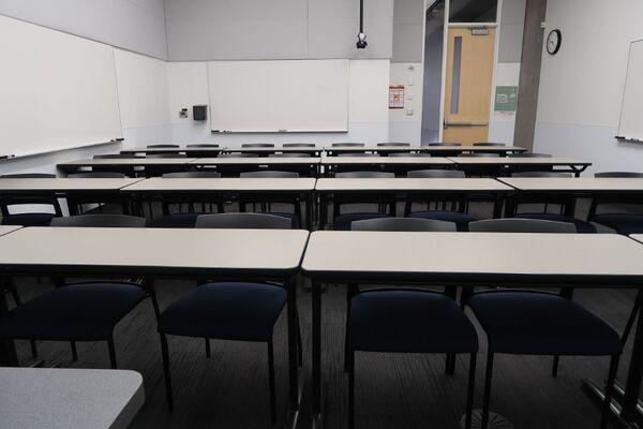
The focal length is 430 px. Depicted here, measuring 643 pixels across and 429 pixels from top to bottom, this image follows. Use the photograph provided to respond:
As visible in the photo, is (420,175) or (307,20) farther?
(307,20)

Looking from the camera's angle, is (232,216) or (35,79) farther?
(35,79)

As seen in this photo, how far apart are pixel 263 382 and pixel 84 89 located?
4.63 metres

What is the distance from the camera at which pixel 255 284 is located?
2.20 m

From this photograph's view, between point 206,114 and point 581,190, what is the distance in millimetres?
6321

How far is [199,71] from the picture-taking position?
767 cm

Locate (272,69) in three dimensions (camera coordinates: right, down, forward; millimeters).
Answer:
(-862, -2568, 7590)

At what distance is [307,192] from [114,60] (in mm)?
4270

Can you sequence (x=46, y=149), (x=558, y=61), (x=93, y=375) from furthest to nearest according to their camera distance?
(x=558, y=61) → (x=46, y=149) → (x=93, y=375)

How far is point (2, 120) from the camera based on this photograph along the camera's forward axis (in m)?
4.00

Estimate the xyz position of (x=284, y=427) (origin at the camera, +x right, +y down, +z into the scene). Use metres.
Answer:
(-0.16, 0.92, 1.86)

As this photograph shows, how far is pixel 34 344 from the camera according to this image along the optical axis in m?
2.46

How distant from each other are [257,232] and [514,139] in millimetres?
7668

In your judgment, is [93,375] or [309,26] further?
[309,26]

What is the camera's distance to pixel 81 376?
750mm

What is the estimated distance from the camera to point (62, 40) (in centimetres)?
484

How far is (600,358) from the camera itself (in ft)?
7.88

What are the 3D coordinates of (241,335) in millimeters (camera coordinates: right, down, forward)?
(-325, 490, 1745)

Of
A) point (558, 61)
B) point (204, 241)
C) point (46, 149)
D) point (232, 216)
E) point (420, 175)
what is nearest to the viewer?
point (204, 241)

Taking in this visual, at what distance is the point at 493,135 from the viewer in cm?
837

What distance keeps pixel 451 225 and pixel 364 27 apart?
6236 millimetres

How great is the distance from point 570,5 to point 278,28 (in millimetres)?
4749

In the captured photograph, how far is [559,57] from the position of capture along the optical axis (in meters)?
7.11
